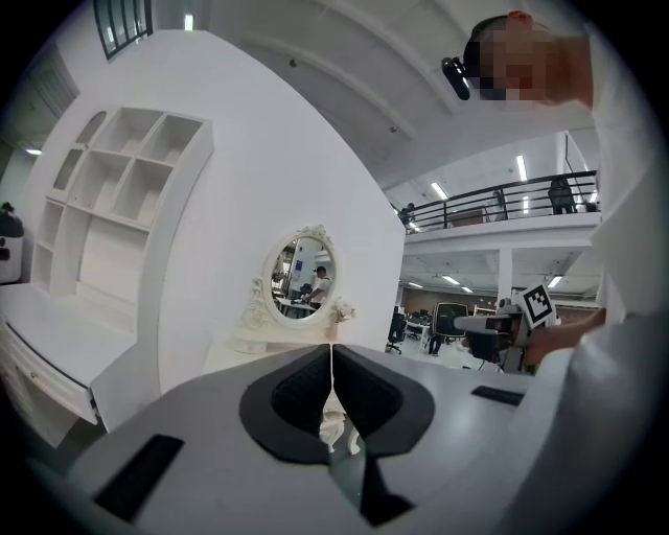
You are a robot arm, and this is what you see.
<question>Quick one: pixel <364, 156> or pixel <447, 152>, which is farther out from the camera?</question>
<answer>pixel <364, 156></answer>
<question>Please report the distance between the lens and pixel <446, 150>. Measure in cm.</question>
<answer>325.8</answer>
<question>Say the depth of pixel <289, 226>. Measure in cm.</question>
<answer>100.0</answer>
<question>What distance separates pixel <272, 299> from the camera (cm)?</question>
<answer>91.8</answer>
